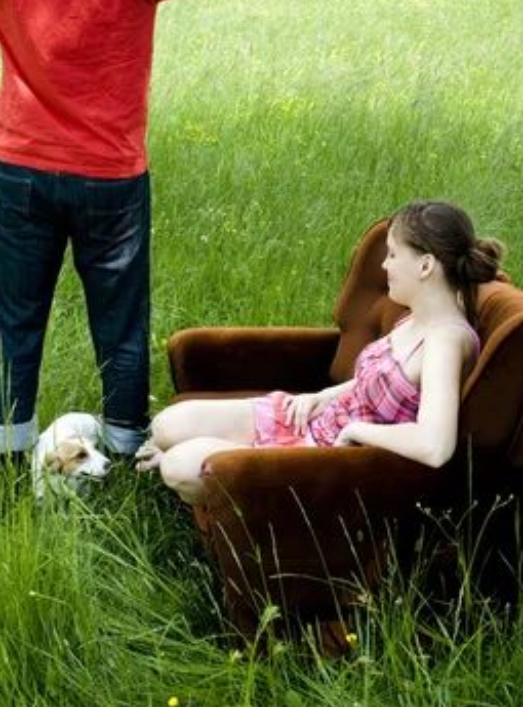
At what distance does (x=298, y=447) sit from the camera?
2859 mm

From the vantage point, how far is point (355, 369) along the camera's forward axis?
11.0 ft

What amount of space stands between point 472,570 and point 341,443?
0.45 m

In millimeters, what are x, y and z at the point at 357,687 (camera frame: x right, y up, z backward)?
(208, -720, -2662)

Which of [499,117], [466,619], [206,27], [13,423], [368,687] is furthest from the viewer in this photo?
[206,27]

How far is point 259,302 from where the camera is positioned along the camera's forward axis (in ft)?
15.2

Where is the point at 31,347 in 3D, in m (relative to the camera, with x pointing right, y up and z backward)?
(-0.66, 0.02, -3.44)

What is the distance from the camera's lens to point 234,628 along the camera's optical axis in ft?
9.59

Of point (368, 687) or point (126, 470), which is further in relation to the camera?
point (126, 470)

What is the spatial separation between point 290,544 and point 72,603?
53cm

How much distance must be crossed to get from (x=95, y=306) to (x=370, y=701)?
142 cm

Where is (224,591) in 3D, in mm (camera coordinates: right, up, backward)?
(-90, -572, -2946)

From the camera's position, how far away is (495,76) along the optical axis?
808 centimetres

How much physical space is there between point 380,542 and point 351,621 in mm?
214

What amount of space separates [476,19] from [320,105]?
4.20m

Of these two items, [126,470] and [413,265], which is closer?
[413,265]

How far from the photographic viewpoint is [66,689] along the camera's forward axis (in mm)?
2691

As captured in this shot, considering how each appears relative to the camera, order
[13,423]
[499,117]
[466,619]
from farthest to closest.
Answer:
[499,117] → [13,423] → [466,619]

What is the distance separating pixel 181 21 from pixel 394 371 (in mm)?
7311

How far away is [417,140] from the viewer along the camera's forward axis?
21.2 ft

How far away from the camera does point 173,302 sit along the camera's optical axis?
4.68 metres

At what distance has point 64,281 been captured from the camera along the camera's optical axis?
476 cm

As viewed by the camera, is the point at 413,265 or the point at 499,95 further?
the point at 499,95
